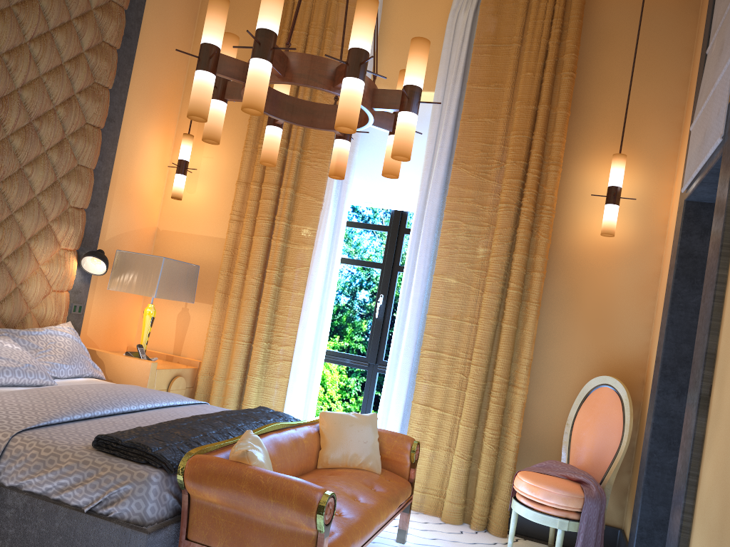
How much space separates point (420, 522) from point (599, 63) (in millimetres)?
3344

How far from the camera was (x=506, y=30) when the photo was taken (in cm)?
446

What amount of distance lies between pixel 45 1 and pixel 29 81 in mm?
500

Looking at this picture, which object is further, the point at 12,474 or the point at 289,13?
the point at 289,13

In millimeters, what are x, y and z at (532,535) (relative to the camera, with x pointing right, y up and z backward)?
(1112, -1652, -4187)

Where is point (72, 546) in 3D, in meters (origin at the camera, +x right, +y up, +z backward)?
(-1.10, -0.98, -2.37)

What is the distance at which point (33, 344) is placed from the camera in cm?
392

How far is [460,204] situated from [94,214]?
2.62 meters

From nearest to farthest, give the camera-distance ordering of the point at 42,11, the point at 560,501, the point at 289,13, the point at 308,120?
1. the point at 308,120
2. the point at 560,501
3. the point at 42,11
4. the point at 289,13

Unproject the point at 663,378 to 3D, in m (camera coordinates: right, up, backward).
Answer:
(1.57, -0.48, -3.33)

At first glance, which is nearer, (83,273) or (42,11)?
(42,11)

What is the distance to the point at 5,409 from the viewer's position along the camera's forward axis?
9.18 feet

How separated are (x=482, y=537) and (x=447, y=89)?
308 cm

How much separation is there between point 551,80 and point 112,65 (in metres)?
3.04

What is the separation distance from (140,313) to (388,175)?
303 centimetres

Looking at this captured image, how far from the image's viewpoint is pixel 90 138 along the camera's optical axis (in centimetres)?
435

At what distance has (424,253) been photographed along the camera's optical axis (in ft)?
14.6

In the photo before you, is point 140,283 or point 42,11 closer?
point 42,11

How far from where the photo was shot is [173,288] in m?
4.64

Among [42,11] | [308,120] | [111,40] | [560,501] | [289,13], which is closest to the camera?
[308,120]

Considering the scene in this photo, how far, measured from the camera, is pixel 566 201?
4.36 m

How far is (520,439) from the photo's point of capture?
14.1ft

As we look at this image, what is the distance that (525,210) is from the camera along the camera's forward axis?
4224mm
